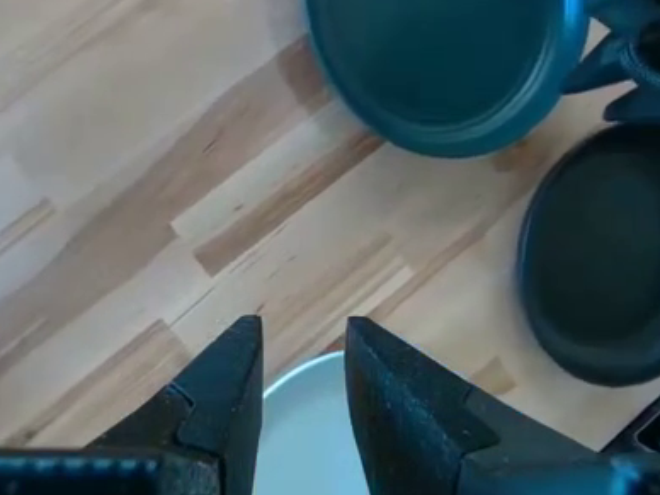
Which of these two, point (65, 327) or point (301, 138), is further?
point (301, 138)

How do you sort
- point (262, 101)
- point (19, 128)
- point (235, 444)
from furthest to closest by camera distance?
1. point (262, 101)
2. point (19, 128)
3. point (235, 444)

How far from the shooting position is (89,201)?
12.31 inches

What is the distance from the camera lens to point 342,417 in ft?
1.272

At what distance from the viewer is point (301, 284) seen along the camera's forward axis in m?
0.368

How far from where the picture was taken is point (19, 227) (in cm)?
30.0

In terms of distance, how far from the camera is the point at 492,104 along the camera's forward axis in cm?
38.4

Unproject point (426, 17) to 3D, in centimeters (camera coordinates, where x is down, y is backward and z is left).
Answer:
(-14.9, -36.6, -6.1)

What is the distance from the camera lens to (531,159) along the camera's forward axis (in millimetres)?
420

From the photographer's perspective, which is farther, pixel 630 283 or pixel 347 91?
pixel 630 283

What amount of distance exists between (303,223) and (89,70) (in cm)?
16.1

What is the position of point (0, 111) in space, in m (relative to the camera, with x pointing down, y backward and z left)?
(-0.077, -0.289, 0.186)

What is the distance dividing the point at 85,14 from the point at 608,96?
37.2cm

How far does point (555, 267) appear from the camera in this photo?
1.421 ft

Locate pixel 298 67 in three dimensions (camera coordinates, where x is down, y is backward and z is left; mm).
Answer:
(-114, -349, 21)

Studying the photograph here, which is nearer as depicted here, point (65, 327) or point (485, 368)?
point (65, 327)

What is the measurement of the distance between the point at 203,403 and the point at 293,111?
0.996 feet

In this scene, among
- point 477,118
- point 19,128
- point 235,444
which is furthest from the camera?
point 477,118

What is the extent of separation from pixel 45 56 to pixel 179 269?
146mm

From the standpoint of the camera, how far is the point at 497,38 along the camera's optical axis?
38.4cm

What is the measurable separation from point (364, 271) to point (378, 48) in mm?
145

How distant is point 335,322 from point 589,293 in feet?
0.674

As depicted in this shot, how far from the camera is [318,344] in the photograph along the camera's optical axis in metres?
0.378
